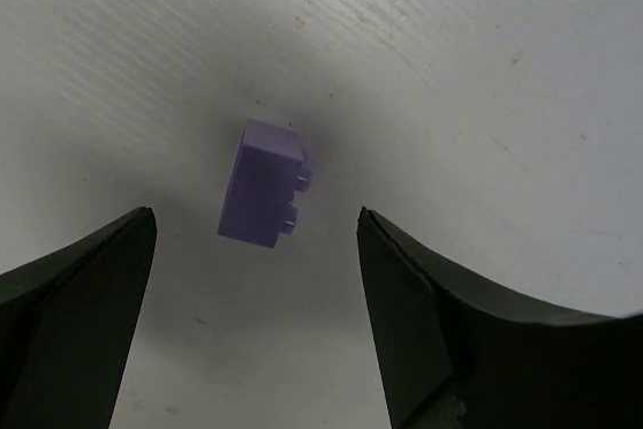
how far is the purple brick @ (270, 168) away from the gripper tips
=> 0.8 inches
